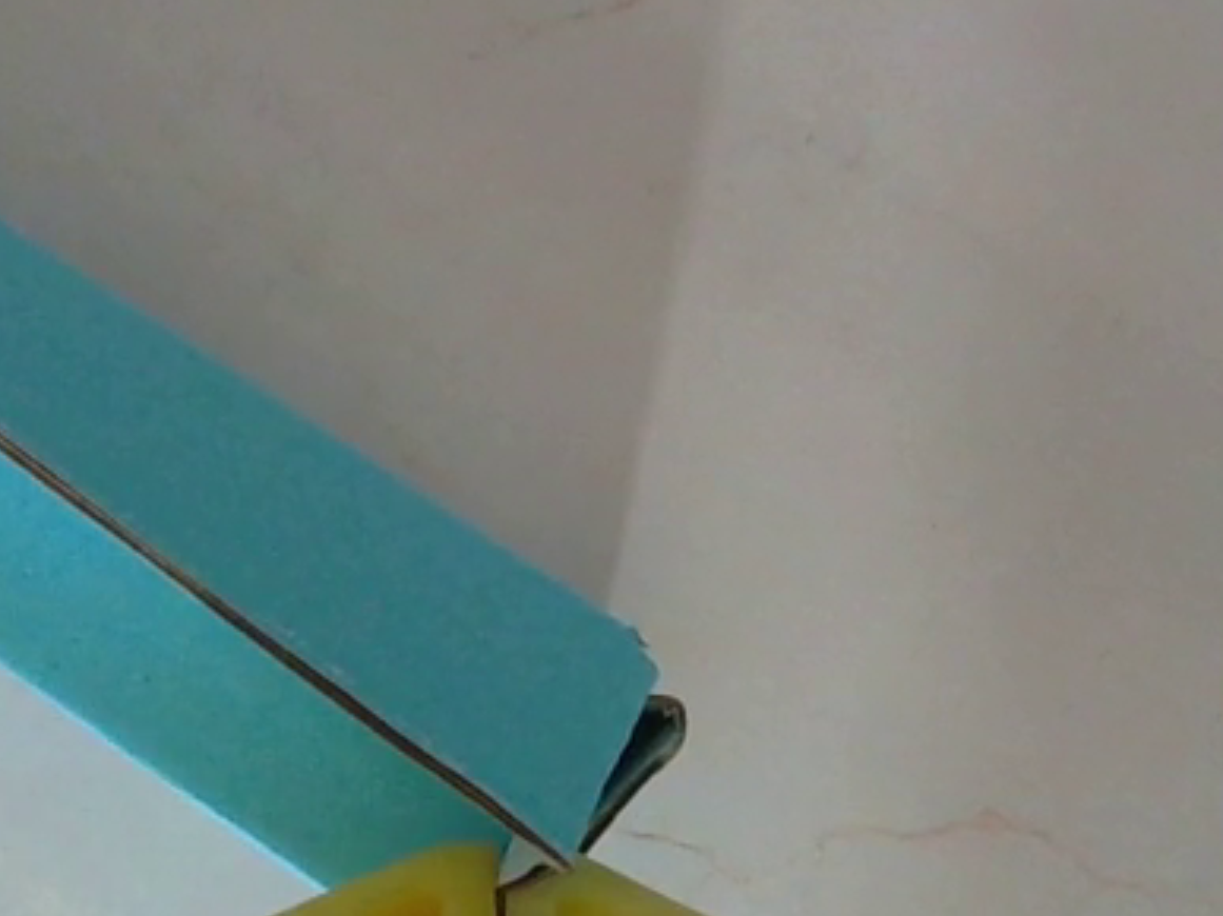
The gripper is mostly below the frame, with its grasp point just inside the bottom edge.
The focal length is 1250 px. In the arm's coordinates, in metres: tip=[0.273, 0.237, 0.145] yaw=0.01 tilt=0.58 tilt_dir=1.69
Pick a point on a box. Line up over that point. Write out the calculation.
Box: at (279, 626)
Spot straight below the gripper: (541, 734)
Offset right in the image ≈ -0.017 m
Offset up in the image ≈ 0.021 m
Image right, in the arm's axes = (cos(yaw), sin(yaw)) = (cos(0.01), sin(0.01)) = (1.000, 0.010)
Image up, in the arm's axes = (-sin(yaw), cos(yaw)) = (-0.010, 1.000)
Move = offset right × image right + offset up × image up = -0.017 × (1.000, 0.010) + 0.021 × (-0.010, 1.000) = (-0.017, 0.021) m
Target = tip + move = (0.273, 0.237) + (-0.017, 0.021) = (0.256, 0.258) m
Distance to move = √((-0.017)² + 0.021²) = 0.027 m
Lined up to begin with (within 0.02 m)? 0.027 ≥ 0.02, so no
